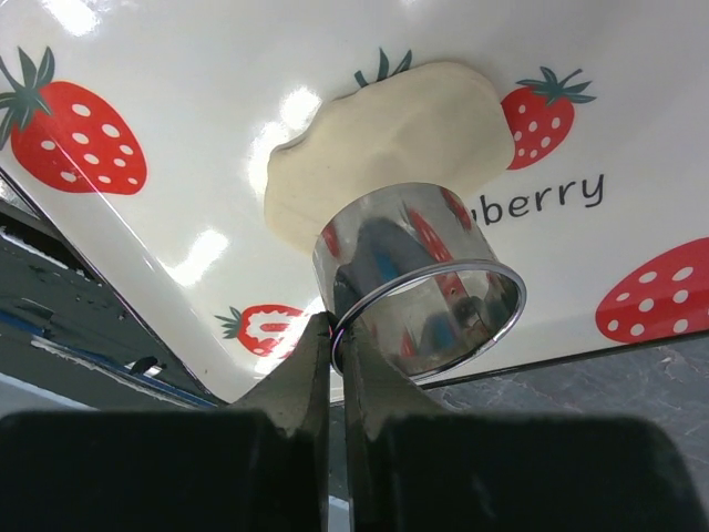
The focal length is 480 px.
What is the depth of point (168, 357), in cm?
29.0
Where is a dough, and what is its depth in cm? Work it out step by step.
Position in the image: (415, 130)
Edge pixels: (264, 195), (501, 110)
Size in pixels = √((501 - 264)² + (195 - 110)²) = 252 px
True size ≈ 10.0 cm
Depth = focal length × true size / size in pixels = 480 × 10.0 / 252 = 19.0 cm
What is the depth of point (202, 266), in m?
0.238
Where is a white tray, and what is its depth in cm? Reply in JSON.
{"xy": [682, 160], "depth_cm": 19.5}
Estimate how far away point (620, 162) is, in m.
0.197
